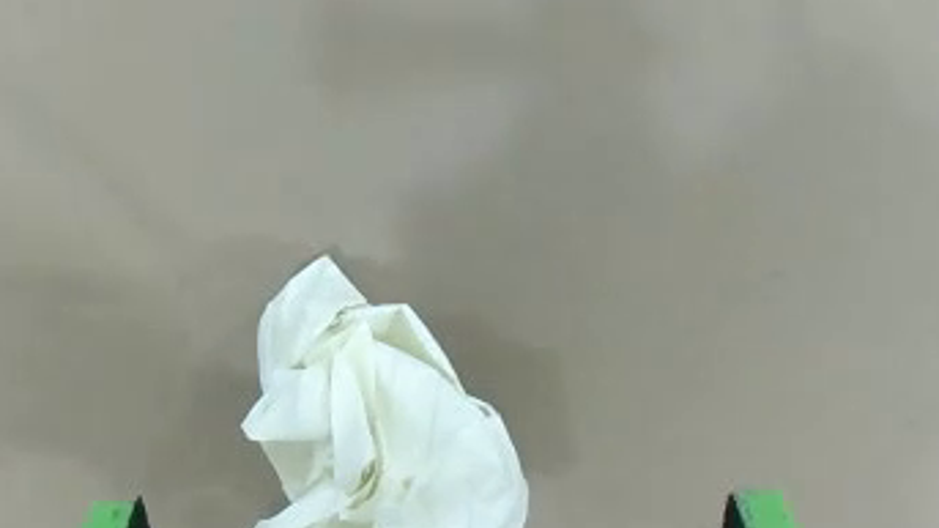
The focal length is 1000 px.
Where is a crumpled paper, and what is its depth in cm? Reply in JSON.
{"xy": [379, 491], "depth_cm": 14.3}
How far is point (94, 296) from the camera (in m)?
0.177
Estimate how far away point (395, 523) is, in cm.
14.2
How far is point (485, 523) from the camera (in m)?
0.143
